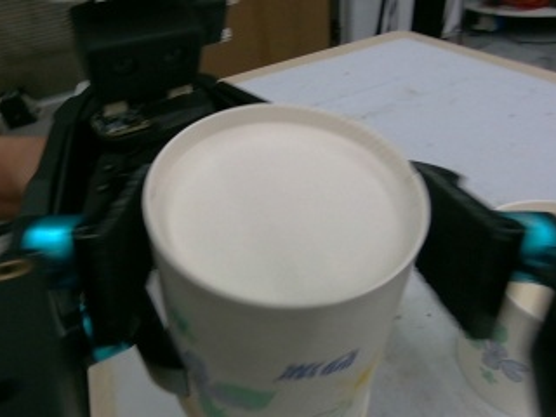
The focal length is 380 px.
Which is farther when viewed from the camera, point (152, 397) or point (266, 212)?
point (152, 397)

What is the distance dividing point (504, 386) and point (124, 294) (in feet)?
0.564

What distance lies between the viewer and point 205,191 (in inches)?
2.88

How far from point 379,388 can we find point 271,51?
6.016 ft

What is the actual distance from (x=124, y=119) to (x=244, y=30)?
1.752 meters

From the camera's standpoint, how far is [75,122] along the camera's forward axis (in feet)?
0.445

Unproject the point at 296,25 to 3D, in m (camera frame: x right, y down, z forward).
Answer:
(0.084, -0.869, 1.793)

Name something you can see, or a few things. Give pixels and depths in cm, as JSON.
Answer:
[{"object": "cup", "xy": [285, 228], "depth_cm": 6.9}]

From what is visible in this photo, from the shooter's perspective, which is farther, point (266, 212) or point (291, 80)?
point (291, 80)

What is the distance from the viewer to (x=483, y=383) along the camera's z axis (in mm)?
181

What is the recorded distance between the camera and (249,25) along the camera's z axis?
1.707 m

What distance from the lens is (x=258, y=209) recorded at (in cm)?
7.2

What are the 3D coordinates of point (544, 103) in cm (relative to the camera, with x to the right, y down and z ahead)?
(27.2, -10.8, 40.5)

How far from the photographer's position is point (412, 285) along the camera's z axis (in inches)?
9.51

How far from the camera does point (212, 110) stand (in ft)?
0.514

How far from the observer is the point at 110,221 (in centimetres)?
6.8

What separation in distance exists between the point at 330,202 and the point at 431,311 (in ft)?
0.598

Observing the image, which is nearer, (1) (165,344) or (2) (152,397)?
(1) (165,344)
